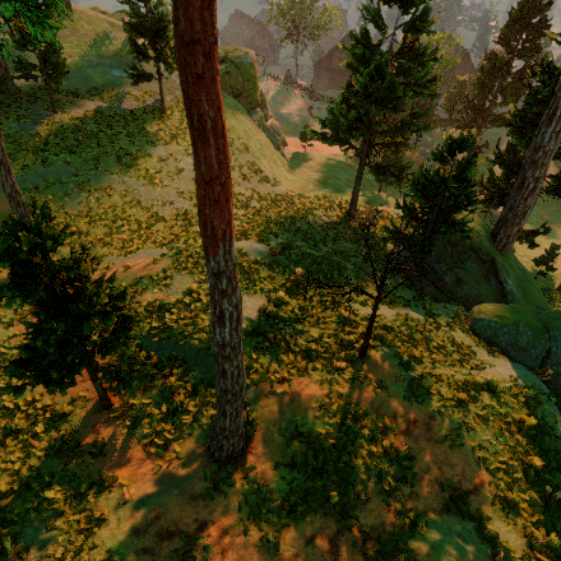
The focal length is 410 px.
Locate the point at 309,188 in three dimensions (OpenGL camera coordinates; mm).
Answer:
(3000, 9297, -42686)

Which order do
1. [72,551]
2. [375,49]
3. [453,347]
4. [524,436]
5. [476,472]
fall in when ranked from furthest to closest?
[375,49]
[453,347]
[524,436]
[476,472]
[72,551]

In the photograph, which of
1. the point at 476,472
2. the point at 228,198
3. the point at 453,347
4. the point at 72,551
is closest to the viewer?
the point at 228,198

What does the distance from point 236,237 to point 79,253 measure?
1180cm

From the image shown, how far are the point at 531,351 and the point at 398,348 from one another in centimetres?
670

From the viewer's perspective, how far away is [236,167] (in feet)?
112

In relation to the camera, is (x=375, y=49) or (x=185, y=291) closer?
(x=185, y=291)

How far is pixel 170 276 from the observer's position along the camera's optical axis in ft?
53.4

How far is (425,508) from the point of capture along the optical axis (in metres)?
9.18

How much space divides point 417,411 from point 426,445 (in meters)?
1.03

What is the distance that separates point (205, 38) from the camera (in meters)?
4.50

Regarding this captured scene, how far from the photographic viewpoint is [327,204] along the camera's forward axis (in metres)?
36.0

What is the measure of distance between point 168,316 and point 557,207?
58019mm

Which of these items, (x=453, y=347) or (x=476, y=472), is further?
(x=453, y=347)

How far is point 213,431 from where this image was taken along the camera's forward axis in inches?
406

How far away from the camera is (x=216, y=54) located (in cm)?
471

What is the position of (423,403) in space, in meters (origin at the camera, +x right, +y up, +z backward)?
(4.21, -3.63, -11.58)

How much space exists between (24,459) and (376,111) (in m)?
26.6

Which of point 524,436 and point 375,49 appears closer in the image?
point 524,436

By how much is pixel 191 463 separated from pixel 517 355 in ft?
45.5

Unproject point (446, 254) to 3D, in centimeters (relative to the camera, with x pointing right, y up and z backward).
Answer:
(956, 142, -2334)

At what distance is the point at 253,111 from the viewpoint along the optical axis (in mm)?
43530

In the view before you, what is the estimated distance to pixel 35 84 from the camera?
33218mm
